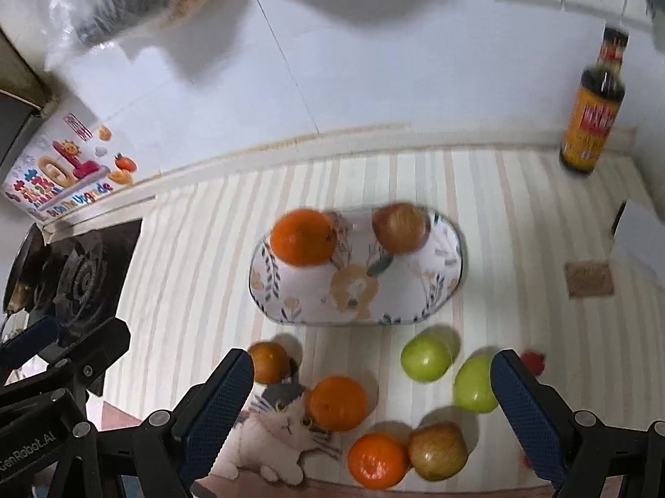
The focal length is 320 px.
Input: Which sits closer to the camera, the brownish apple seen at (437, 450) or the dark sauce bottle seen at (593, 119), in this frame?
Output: the brownish apple
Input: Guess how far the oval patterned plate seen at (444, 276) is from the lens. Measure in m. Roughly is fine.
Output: Depth: 0.36 meters.
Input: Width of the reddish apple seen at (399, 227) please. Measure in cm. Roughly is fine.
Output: 6 centimeters or so.
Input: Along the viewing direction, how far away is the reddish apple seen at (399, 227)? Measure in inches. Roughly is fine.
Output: The reddish apple seen at (399, 227) sits about 13 inches away.
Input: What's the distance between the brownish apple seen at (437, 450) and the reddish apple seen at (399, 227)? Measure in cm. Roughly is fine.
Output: That's roughly 23 centimeters.
